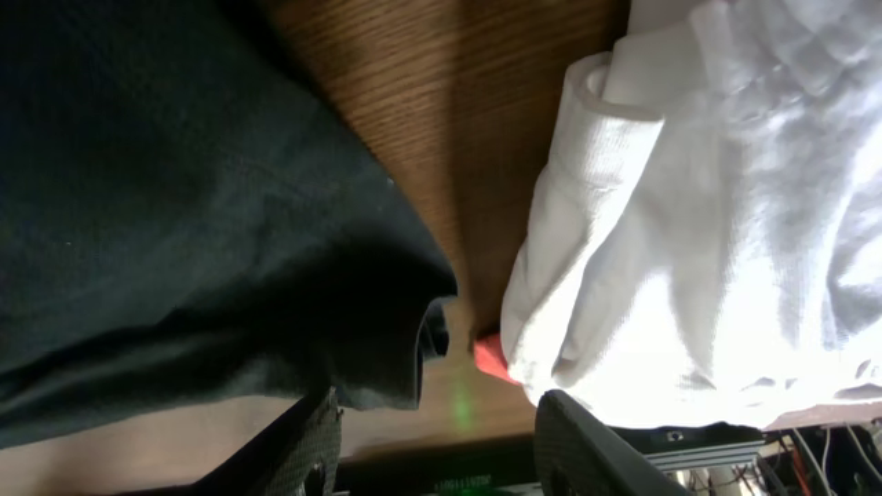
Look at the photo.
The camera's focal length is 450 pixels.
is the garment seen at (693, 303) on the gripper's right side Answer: Yes.
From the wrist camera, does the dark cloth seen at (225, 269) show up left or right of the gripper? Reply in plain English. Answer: To grasp the dark cloth seen at (225, 269), the jaws have to slide left.
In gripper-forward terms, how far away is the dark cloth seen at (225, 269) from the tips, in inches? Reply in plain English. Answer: In the pointing direction, the distance still to close between the jaws and the dark cloth seen at (225, 269) is 2.2 in.
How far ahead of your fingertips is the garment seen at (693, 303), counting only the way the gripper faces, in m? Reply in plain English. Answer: Moving straight along its axis, the tool tip reaches the level of the garment seen at (693, 303) after 0.018 m.
